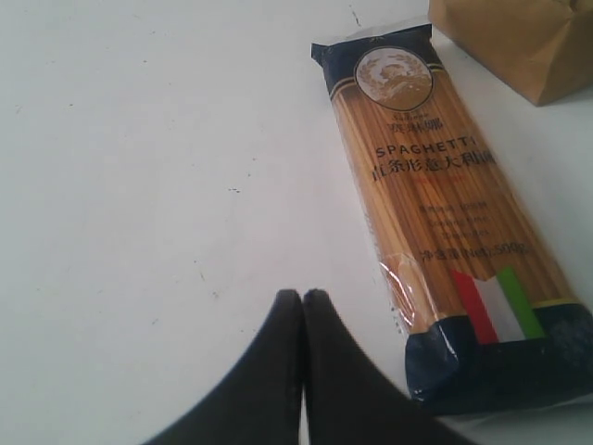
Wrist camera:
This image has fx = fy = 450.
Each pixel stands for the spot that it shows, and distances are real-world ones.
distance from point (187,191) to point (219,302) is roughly 98 millimetres
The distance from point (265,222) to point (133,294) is 91 millimetres.
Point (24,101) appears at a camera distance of 449 millimetres.
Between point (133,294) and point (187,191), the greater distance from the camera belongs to point (187,191).
